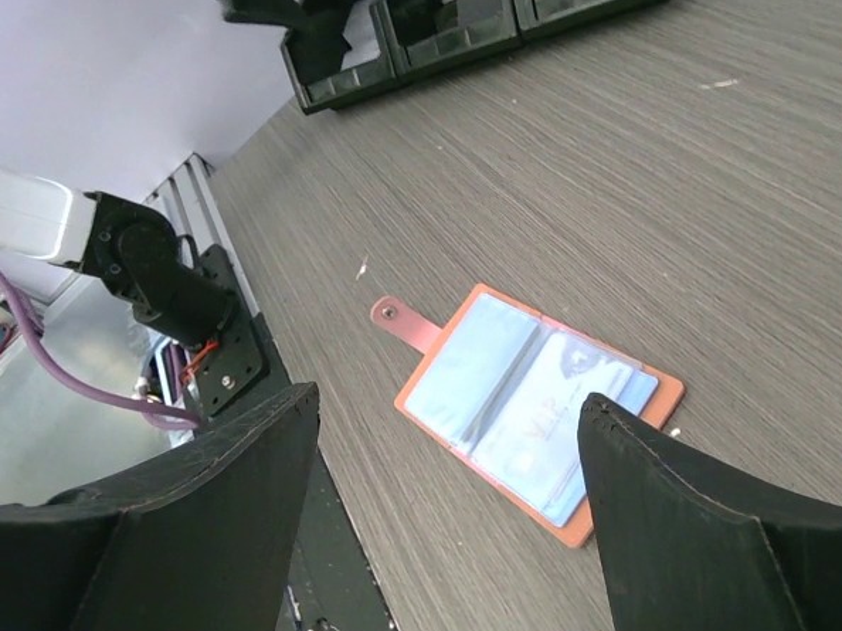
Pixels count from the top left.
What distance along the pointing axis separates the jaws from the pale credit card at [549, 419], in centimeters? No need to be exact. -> 8 centimeters
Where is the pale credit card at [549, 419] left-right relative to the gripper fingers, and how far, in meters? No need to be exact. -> 0.06 meters right
